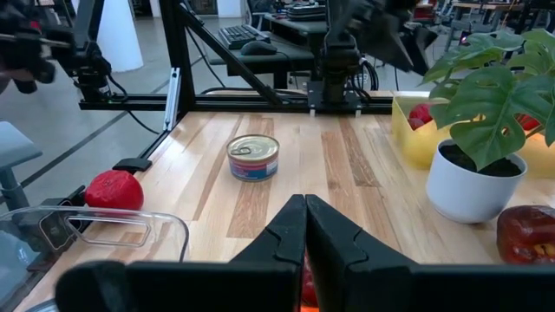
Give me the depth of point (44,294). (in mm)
284 millimeters, roughly.

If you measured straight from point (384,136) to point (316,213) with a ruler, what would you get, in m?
Estimated: 0.536 meters.

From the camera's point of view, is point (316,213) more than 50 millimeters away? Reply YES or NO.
YES.

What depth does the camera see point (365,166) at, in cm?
Somewhere near 48.1 centimeters.

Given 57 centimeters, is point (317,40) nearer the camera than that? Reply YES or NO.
NO.

